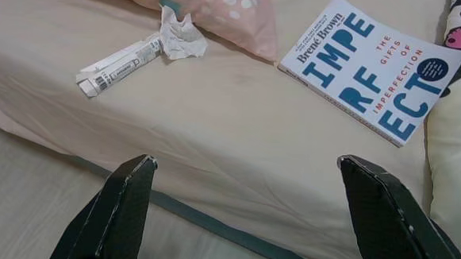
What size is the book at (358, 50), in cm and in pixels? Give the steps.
Actual size ≈ 20.1 cm
Endpoints: (314, 22), (435, 101)
Size in the image = √((435 - 314)² + (101 - 22)²) = 145 px
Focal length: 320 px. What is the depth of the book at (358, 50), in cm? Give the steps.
Distance = focal length × actual size / size in the image = 320 × 20.1 / 145 = 44.4 cm
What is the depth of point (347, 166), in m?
0.110
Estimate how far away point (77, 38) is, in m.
0.462
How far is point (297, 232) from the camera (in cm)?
43.6
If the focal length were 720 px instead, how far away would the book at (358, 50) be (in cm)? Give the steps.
Distance = focal length × actual size / size in the image = 720 × 20.1 / 145 = 99.8 cm
